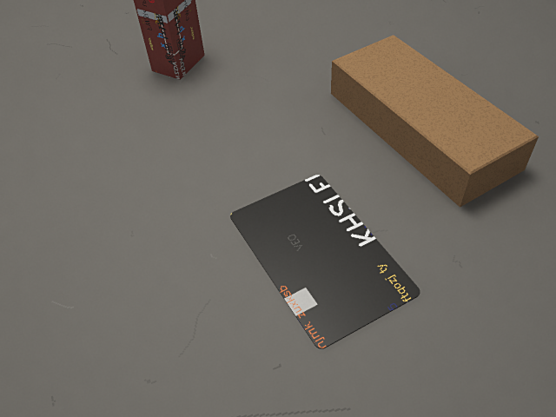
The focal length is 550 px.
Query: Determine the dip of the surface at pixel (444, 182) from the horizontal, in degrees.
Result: About 90 deg.
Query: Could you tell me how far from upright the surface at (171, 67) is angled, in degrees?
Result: About 0 deg.
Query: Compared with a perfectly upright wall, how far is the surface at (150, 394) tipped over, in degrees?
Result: About 90 deg.
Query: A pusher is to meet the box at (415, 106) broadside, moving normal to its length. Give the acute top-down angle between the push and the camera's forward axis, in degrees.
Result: About 58 deg.
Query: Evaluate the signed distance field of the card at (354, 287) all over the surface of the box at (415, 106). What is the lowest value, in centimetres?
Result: About 4.4 centimeters.
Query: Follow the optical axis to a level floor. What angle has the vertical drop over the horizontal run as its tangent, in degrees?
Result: About 50 deg.
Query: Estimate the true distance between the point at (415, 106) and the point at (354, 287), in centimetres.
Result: About 10.5 centimeters.
